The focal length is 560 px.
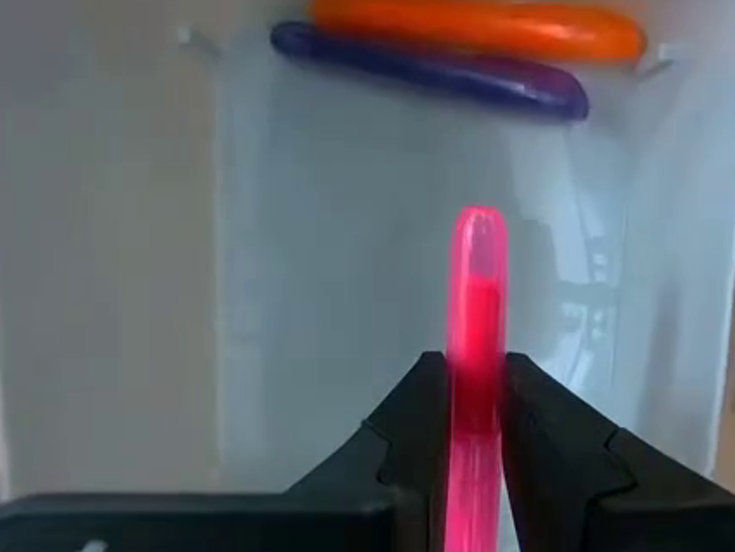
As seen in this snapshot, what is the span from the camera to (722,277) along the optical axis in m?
0.154

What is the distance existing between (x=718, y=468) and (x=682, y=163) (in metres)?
0.096

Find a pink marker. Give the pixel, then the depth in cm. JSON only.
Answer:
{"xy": [476, 300], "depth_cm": 10.0}

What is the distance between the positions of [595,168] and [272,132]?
0.306 ft

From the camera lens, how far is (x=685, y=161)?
0.154 meters

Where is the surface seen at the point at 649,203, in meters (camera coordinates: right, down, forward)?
(0.083, -0.021, 0.156)

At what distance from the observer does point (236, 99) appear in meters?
0.164

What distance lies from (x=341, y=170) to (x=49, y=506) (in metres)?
0.137

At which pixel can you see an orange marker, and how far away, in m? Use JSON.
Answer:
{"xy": [478, 21], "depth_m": 0.151}

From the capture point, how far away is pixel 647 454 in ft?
0.210

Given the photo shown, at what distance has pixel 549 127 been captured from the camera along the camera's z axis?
155 mm

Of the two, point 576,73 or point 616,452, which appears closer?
point 616,452

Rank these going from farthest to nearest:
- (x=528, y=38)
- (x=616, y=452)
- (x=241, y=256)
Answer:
(x=241, y=256) > (x=528, y=38) > (x=616, y=452)

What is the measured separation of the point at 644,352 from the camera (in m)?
0.162

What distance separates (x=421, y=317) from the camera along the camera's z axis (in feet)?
0.550

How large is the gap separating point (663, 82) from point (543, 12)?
40 mm

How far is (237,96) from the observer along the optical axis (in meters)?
0.164

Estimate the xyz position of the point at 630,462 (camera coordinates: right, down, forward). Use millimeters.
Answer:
(31, 22, 62)

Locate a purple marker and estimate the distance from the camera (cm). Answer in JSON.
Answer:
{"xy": [428, 71], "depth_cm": 15.4}

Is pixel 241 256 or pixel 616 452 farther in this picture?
pixel 241 256
